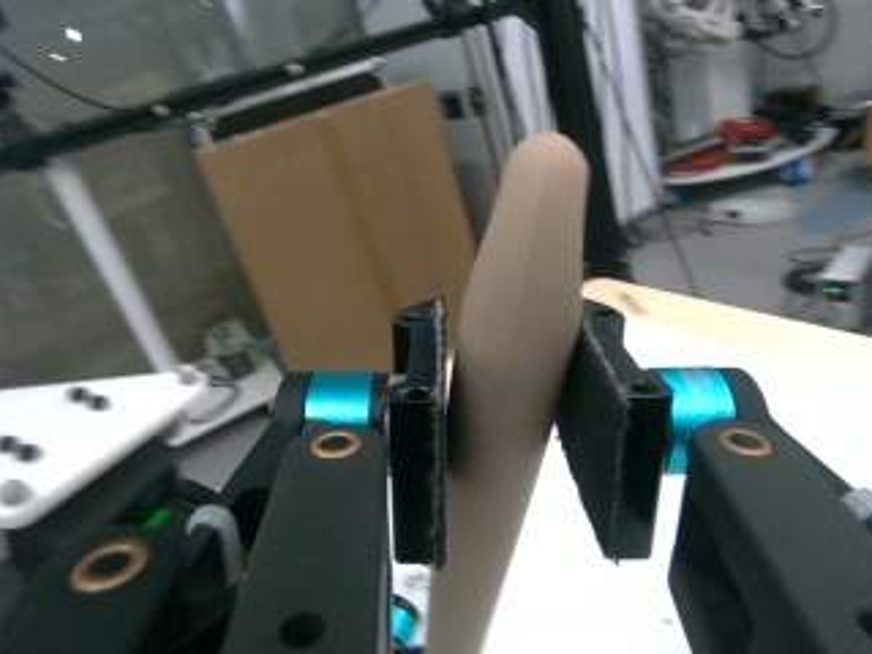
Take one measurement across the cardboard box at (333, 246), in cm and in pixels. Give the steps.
Actual size ≈ 73.0 cm
Endpoints: (247, 274), (462, 206)
Apparent size = √((462 - 247)² + (274 - 206)²) = 225 px
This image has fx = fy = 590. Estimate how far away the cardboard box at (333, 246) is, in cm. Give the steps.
Depth = focal length · actual size / apparent size = 590 · 73.0 / 225 = 191.4 cm
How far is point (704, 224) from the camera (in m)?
2.428
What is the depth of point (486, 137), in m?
2.112
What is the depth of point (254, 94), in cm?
106.2
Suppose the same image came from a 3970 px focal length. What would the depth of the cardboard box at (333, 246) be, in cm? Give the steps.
Depth = focal length · actual size / apparent size = 3970 · 73.0 / 225 = 1288.0 cm
